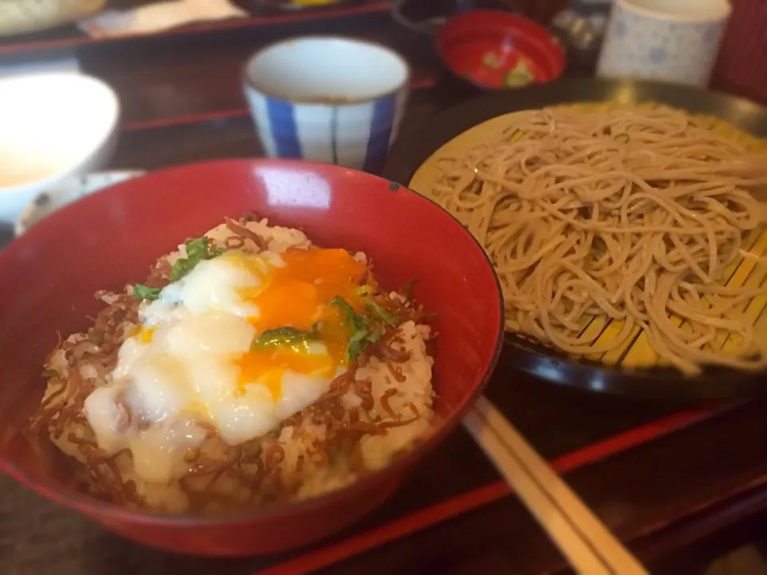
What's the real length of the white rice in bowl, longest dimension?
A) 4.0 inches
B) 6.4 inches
A)
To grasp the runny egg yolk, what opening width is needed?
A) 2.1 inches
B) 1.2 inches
B)
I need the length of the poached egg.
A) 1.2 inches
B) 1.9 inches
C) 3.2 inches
C)
